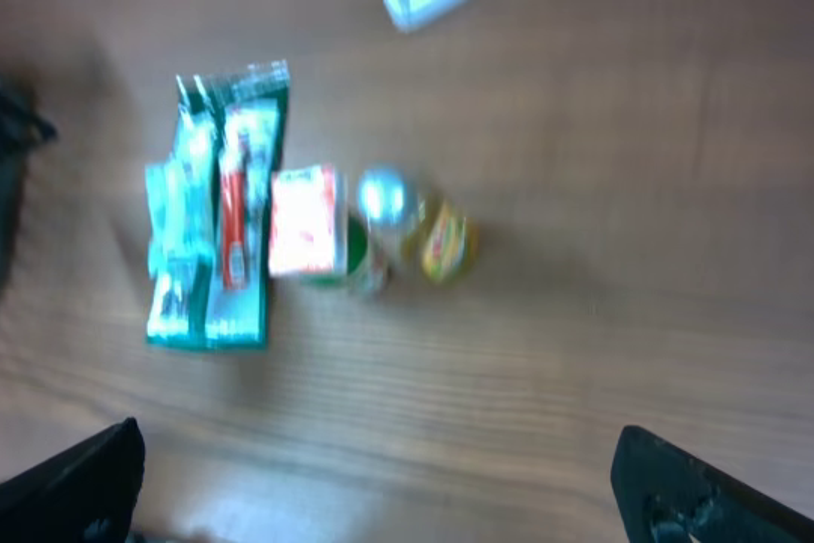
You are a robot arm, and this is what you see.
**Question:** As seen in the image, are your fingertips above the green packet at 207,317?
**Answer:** No.

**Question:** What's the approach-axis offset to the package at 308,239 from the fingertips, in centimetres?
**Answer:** 25.0 centimetres along the approach axis.

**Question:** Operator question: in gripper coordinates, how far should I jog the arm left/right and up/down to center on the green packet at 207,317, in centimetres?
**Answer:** To center the green packet at 207,317 on the tool axis, the gripper moves 17.2 centimetres left and 17.2 centimetres down.

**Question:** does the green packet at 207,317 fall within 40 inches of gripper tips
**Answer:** yes

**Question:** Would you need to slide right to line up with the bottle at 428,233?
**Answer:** yes

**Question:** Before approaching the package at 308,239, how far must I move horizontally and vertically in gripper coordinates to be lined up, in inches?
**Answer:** Aligning the claw with the package at 308,239 in the gripper frame takes 2.0 inches left and 2.0 inches down.

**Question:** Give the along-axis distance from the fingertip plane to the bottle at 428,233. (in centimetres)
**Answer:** Roughly 22.6 centimetres.

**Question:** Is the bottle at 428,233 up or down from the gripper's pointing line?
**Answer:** In the gripper frame, pointing straight at the bottle at 428,233 requires the gripper to move down.

